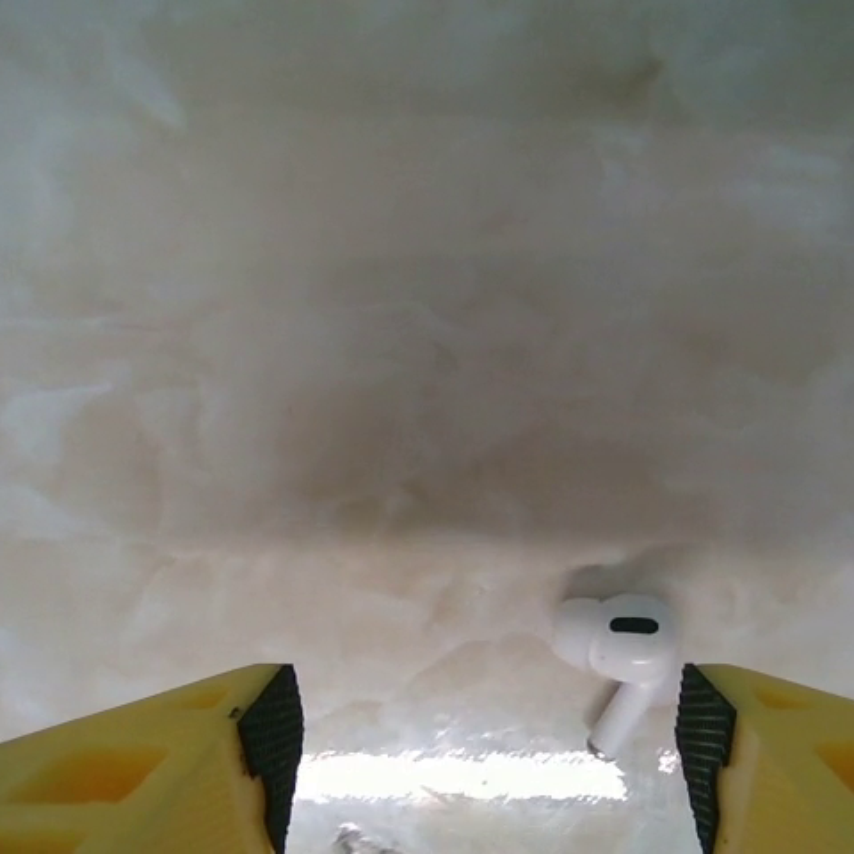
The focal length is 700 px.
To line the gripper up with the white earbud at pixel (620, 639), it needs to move 0.9 in right.
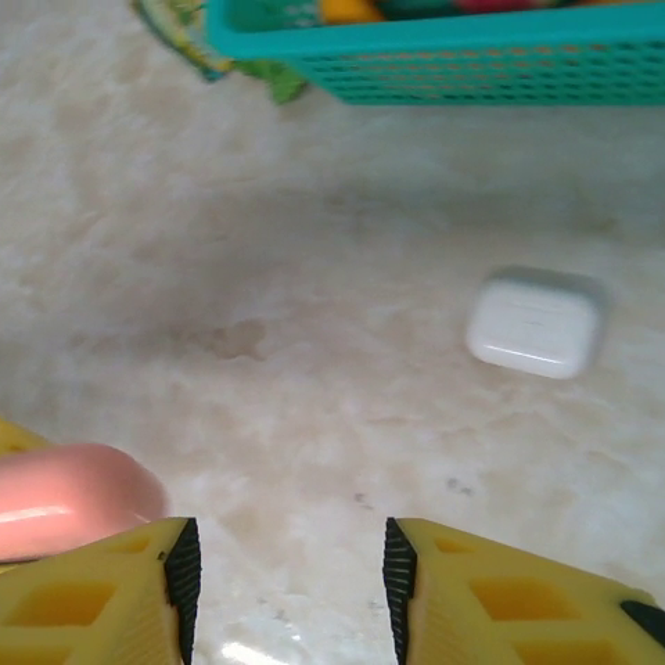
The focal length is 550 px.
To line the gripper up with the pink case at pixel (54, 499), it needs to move 2.0 in left.
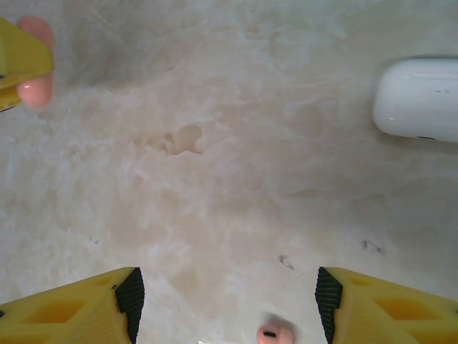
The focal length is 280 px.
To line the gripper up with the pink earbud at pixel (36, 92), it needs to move 5.1 in left.
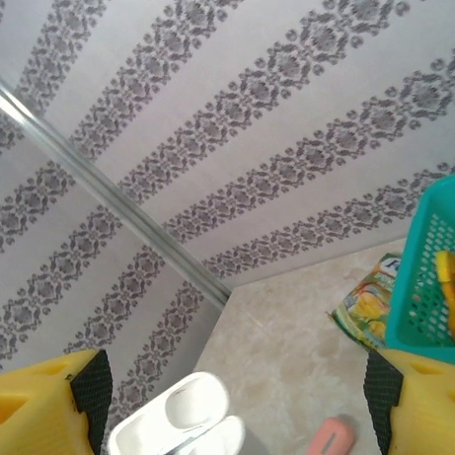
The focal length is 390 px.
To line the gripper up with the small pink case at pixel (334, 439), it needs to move 4.5 in right.
